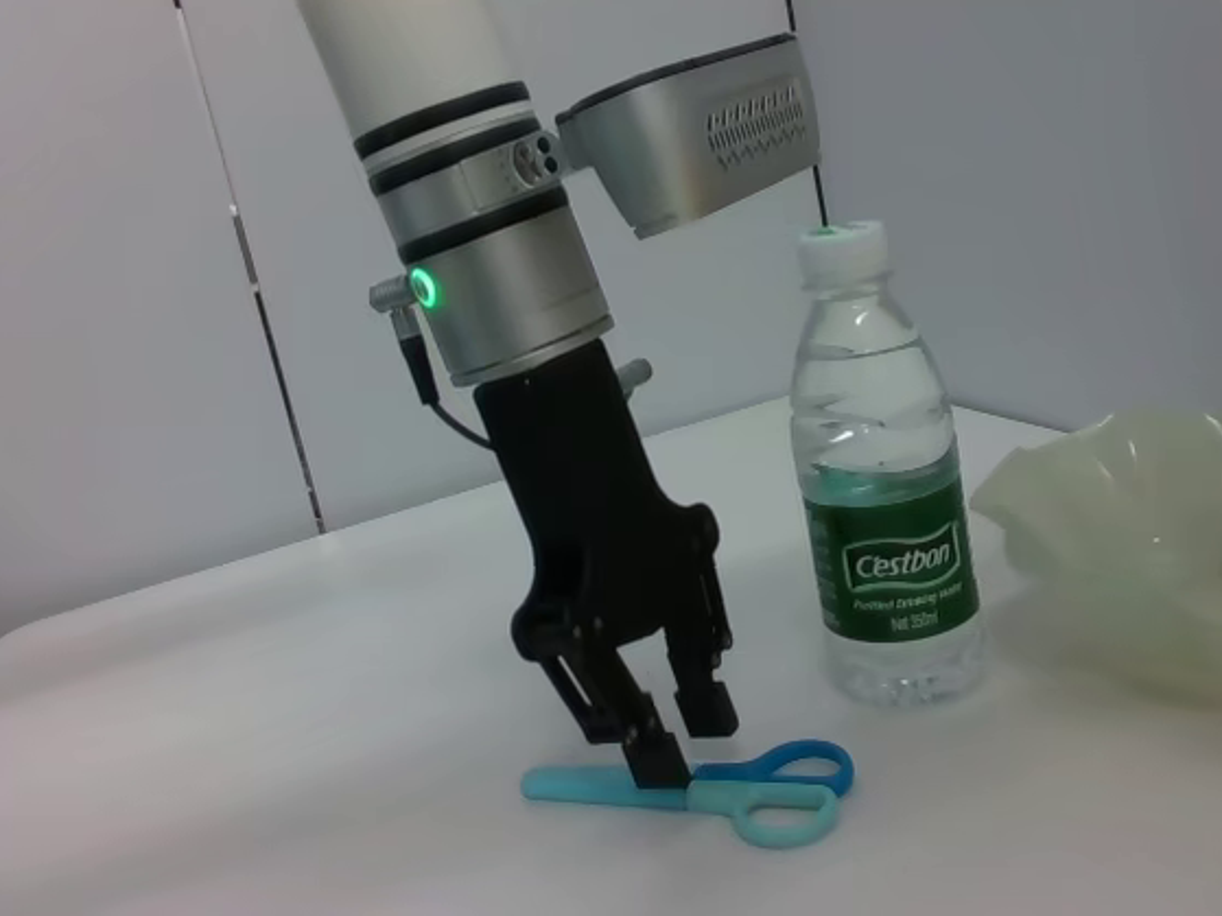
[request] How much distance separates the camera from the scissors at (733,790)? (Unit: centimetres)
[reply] 45.3 centimetres
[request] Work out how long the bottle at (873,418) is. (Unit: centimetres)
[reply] 17.8 centimetres
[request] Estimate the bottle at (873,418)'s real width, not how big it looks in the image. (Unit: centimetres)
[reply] 5.8 centimetres
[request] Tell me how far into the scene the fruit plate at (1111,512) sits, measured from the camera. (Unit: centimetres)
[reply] 57.6 centimetres
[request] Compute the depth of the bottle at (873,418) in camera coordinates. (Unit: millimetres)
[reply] 470 millimetres
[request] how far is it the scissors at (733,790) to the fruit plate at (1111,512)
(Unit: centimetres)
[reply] 22.6 centimetres
